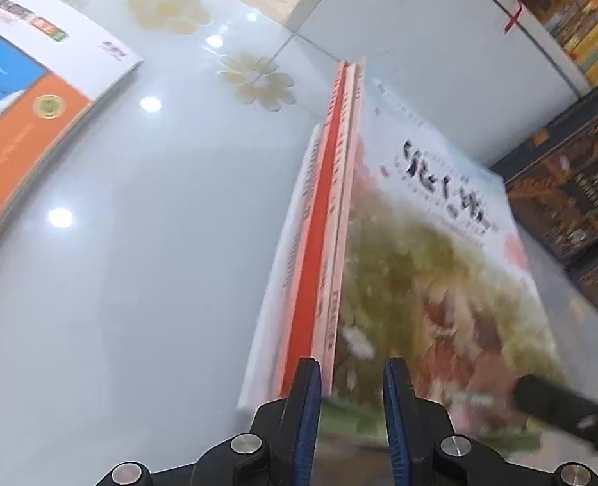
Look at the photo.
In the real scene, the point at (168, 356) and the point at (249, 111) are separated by 7.4 in, point to point.
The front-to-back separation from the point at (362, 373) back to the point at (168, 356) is 1.8 in.
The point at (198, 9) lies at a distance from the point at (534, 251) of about 18.8 in.
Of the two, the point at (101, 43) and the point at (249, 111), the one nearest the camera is the point at (101, 43).
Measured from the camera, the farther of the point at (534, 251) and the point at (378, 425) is the point at (534, 251).
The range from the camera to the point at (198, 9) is 12.5 in.
